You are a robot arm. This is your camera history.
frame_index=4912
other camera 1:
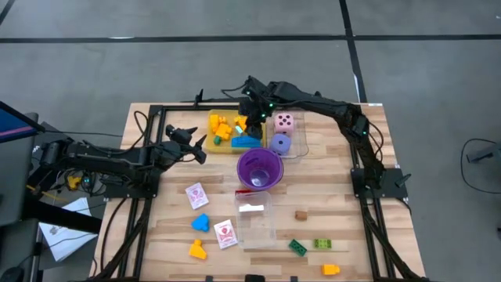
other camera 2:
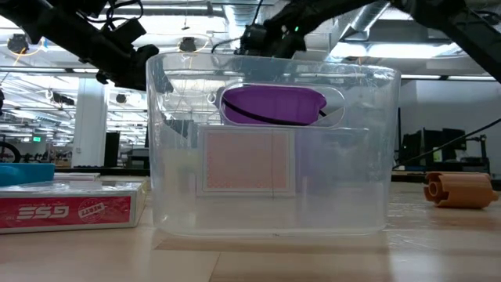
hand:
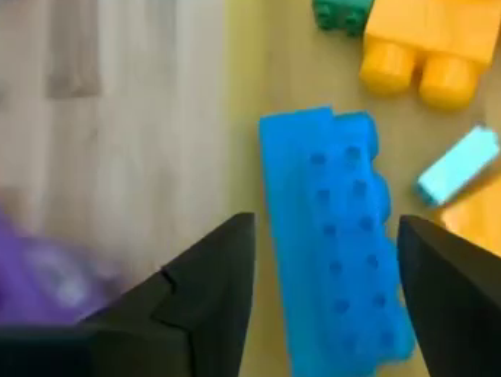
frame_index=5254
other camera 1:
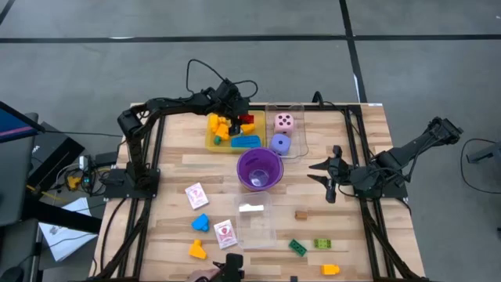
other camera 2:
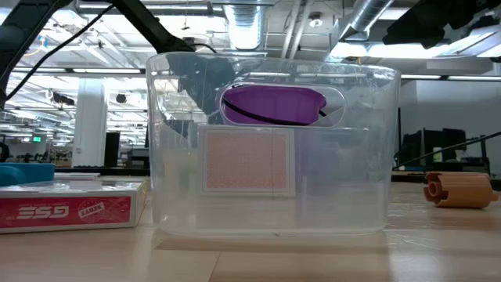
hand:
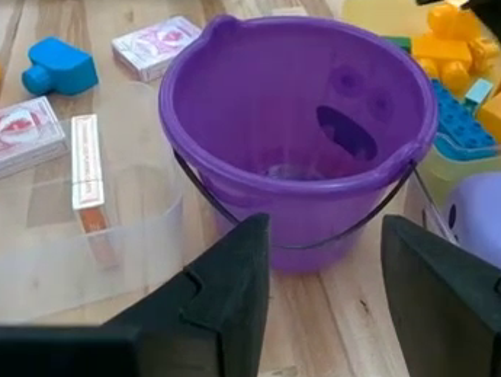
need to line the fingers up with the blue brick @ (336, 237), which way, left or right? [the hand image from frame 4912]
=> right
